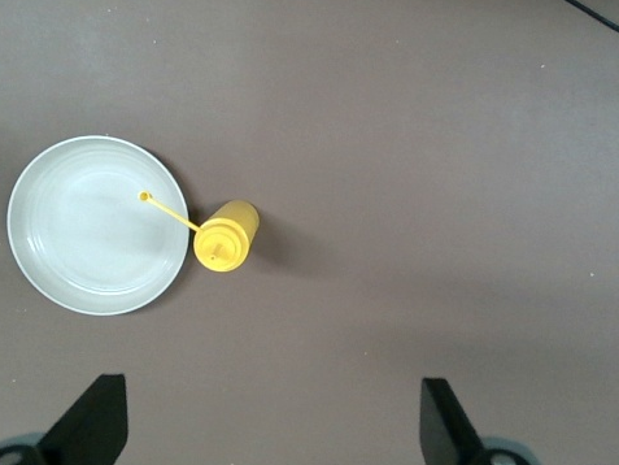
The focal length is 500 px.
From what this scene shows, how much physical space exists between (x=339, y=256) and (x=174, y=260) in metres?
0.186

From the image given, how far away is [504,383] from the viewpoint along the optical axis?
614mm

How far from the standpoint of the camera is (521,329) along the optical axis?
60.3cm

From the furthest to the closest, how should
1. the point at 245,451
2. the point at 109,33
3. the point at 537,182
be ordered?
the point at 245,451
the point at 537,182
the point at 109,33

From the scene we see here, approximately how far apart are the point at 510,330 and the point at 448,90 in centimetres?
29.3

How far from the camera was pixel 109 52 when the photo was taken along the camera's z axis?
1.772 ft

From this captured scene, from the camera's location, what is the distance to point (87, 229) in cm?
56.7

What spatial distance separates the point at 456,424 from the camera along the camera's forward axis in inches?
4.82

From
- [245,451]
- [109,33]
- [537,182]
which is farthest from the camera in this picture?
[245,451]

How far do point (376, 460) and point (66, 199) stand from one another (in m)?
0.480

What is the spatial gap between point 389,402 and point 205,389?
222mm

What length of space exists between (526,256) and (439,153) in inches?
6.30

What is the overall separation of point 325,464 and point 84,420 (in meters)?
0.560

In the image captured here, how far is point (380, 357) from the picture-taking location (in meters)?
0.605

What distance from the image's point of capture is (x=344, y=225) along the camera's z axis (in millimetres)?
577

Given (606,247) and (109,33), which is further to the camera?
(606,247)

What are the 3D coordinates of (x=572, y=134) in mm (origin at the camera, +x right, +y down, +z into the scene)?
(301, -112, 565)

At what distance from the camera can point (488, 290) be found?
59.4 cm

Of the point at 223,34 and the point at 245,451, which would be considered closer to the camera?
the point at 223,34

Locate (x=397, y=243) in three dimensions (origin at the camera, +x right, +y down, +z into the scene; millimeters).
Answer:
(102, 12, 582)

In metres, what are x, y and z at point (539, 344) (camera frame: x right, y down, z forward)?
(0.276, 0.134, 0.607)

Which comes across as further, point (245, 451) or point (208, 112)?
point (245, 451)

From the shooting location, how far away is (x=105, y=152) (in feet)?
1.790
